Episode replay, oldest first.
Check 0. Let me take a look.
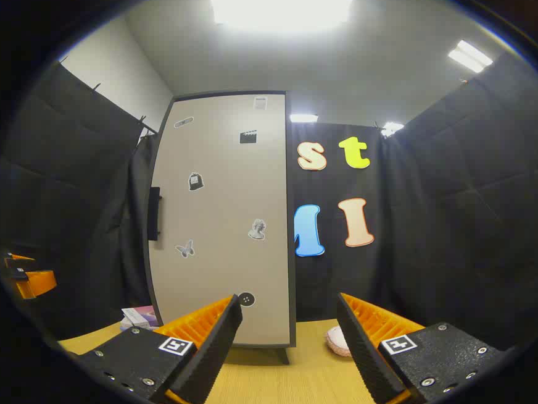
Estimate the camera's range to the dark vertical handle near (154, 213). 436 mm.
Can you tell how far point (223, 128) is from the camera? 498 mm.
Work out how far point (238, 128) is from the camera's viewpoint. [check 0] 496 mm.
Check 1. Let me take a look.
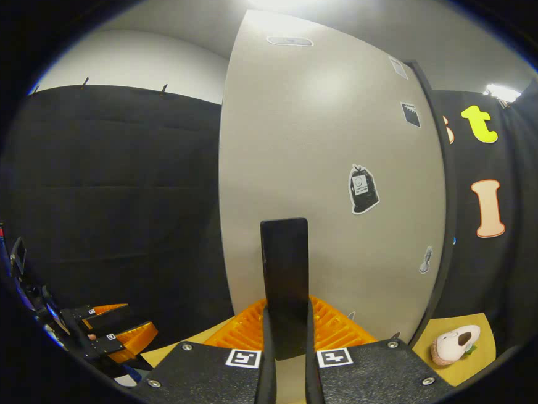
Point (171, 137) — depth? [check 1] 759 mm.
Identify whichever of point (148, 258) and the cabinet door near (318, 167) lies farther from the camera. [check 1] Point (148, 258).
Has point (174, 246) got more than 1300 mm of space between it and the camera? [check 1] No.
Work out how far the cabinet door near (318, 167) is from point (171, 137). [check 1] 823 mm.
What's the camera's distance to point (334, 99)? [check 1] 167 mm.
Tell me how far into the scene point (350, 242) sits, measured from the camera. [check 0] 1029 mm.
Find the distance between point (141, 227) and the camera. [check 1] 656 mm.
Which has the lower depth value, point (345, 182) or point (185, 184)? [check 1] Point (345, 182).
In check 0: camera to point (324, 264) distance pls 1037 mm.
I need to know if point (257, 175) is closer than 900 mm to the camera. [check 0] Yes.
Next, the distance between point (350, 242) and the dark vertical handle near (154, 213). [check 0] 986 mm.
